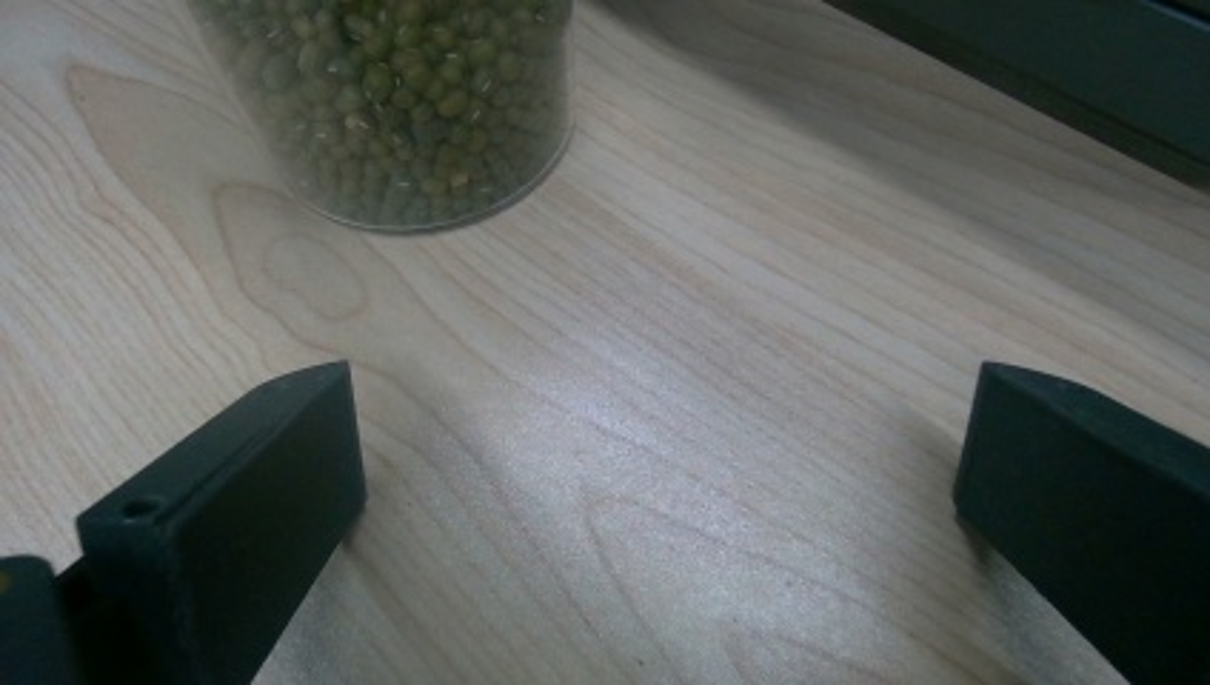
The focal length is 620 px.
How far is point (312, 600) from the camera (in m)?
0.084
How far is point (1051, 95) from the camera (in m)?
0.124
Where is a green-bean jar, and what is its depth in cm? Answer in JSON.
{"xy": [406, 92], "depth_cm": 8.9}
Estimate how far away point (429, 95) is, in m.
0.091
